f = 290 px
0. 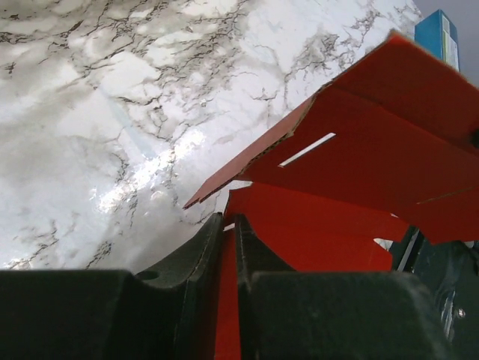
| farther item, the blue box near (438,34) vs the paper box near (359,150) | the blue box |
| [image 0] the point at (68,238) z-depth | 15.8 cm |
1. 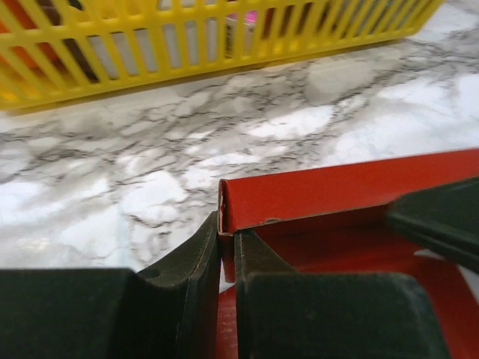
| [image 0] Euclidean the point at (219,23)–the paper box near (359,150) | 20.1 cm |
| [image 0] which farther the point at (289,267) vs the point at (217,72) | the point at (217,72) |
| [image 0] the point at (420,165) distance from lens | 13.8 cm |
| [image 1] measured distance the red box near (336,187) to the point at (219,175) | 10.5 cm |
